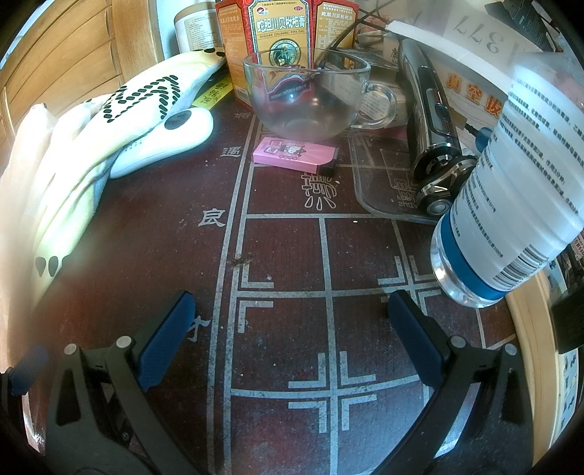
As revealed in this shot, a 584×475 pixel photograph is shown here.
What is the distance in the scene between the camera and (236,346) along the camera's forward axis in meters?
0.11

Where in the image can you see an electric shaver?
[434,146]

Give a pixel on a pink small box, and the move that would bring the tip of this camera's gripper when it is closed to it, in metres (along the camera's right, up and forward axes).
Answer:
(295, 155), offset (0.003, 0.103, 0.053)

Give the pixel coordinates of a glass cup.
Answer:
[310,98]

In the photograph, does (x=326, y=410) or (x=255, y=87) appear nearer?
(x=326, y=410)

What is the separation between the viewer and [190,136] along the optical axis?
184 millimetres

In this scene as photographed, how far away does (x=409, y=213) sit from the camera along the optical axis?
15.9 centimetres

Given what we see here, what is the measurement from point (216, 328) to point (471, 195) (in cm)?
15.6

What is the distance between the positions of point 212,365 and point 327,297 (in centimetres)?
7.6

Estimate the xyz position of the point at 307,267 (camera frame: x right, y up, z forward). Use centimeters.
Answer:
(1.0, -2.0, 13.5)

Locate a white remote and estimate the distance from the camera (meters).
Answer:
[164,142], 0.180 meters

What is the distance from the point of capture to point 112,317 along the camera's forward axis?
0.11 m

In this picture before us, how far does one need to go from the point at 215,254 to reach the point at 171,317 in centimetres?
6.0

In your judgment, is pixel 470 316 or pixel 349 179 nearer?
pixel 470 316

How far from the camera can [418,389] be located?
8.7 cm

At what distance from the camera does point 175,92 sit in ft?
0.62

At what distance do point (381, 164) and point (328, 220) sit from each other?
89 millimetres

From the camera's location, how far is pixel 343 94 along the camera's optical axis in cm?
14.6

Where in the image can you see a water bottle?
[511, 190]

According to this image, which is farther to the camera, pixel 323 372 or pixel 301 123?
pixel 301 123

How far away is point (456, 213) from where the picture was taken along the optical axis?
0.10 metres

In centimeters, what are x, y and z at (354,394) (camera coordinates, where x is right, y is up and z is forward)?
(3.3, -8.2, 9.1)
